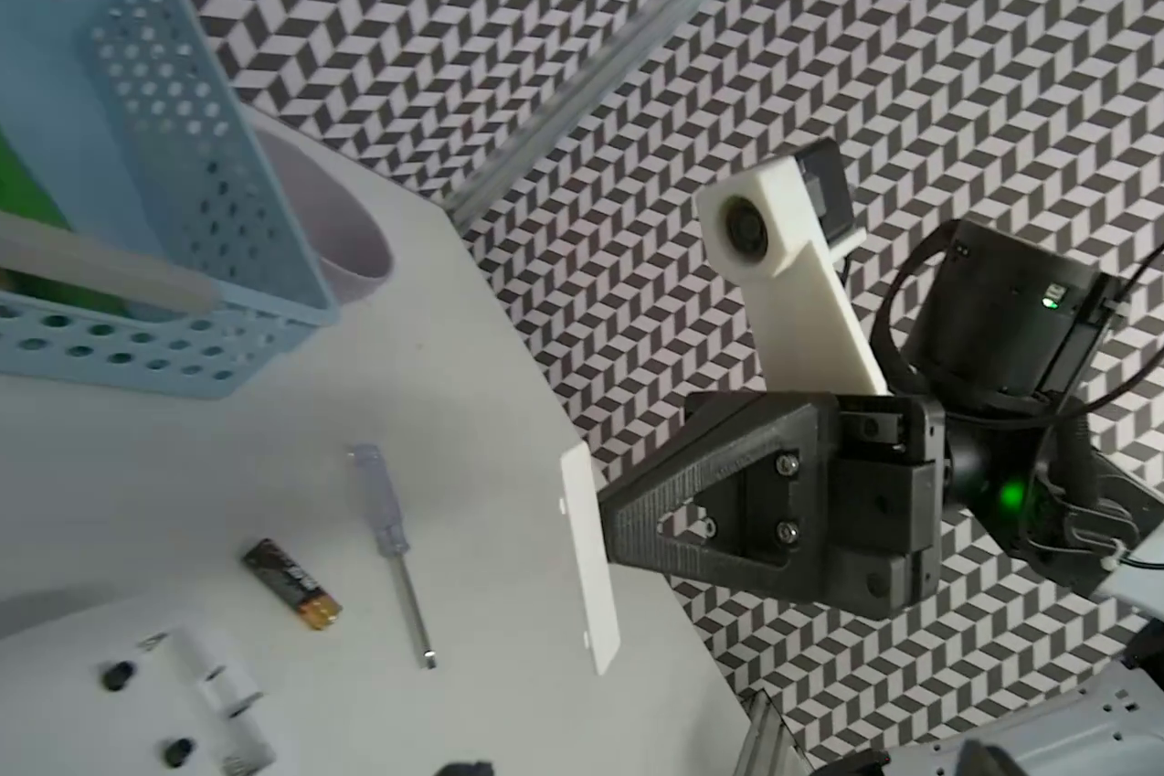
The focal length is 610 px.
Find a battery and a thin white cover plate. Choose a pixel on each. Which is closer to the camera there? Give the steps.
Battery: pixel (294, 587), depth ~ 31.1 cm
Thin white cover plate: pixel (591, 564), depth ~ 17.4 cm
Depths: 17.4 < 31.1
Closer: thin white cover plate
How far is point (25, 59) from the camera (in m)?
0.370
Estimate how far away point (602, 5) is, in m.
0.732
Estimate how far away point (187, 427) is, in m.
0.319
